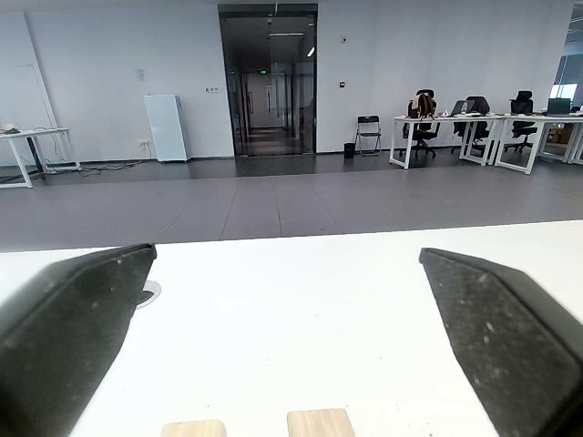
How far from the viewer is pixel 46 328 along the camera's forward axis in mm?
53

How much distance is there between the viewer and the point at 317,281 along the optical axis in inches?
12.92

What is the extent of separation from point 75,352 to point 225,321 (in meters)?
0.221

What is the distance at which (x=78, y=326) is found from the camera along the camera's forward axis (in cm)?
6.3

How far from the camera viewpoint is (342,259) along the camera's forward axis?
14.69 inches

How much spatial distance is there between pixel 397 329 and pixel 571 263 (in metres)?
0.281

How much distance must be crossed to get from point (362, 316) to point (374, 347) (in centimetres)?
3.9

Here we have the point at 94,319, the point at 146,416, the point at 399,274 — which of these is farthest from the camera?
the point at 399,274

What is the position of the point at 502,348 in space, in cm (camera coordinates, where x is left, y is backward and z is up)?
(-4.7, -6.1, -2.5)

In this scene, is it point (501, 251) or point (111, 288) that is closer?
point (111, 288)

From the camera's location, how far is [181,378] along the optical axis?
217 millimetres

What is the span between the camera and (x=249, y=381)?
21.2 cm

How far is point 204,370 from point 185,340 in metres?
0.042

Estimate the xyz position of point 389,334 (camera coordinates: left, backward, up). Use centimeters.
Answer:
(-8.9, -24.9, -9.0)

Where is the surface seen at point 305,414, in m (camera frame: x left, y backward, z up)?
(-0.009, -0.164, -0.107)

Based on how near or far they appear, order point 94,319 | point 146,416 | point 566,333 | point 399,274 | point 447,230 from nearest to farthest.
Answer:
1. point 566,333
2. point 94,319
3. point 146,416
4. point 399,274
5. point 447,230

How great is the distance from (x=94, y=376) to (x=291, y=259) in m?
0.311

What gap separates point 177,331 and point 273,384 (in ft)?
0.366

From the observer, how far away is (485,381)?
0.067m

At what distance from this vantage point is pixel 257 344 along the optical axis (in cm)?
24.4

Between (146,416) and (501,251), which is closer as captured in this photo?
(146,416)

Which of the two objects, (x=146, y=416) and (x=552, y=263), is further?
(x=552, y=263)

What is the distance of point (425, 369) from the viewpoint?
0.214 m
